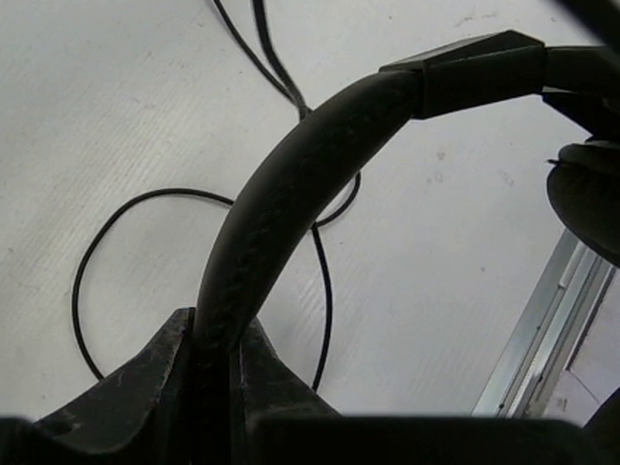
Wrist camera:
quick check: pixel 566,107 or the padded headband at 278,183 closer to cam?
padded headband at 278,183
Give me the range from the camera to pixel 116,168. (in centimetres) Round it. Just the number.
33
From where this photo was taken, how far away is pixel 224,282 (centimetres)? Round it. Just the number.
11
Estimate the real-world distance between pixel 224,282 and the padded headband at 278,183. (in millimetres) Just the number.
22
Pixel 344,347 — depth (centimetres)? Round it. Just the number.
36
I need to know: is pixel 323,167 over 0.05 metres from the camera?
yes
